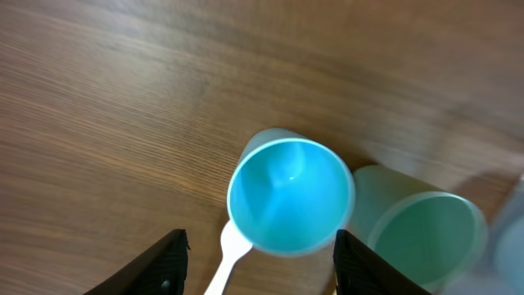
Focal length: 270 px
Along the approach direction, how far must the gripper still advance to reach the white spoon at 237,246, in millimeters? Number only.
117

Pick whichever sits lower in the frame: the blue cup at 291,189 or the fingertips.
the fingertips

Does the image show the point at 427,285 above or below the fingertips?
below

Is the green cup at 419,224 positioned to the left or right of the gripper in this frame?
right

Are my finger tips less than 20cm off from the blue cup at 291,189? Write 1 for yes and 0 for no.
1

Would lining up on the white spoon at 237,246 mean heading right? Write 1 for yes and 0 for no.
0

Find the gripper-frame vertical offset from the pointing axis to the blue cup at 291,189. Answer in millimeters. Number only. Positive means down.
67

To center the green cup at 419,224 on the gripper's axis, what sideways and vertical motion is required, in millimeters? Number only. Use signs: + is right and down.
(133, 83)

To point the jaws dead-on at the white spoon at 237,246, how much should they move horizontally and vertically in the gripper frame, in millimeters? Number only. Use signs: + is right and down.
(-23, 124)

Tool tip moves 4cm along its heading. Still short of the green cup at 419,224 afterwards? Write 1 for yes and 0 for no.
1

